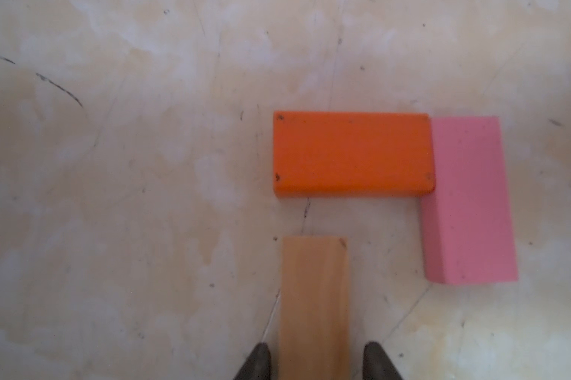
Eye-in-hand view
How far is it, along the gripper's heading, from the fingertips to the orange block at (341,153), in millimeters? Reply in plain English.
The forward offset of the orange block at (341,153) from the gripper's fingertips along the approach axis is 32 mm.
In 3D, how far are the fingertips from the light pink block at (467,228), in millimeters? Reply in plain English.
The straight-line distance between the gripper tips and the light pink block at (467,228) is 72 mm.
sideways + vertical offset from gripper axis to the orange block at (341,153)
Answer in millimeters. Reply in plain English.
The in-plane displacement from the gripper axis to the orange block at (341,153) amounts to 9 mm to the right and 64 mm up.
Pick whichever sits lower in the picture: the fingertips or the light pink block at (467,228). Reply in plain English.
The fingertips are lower in the picture.
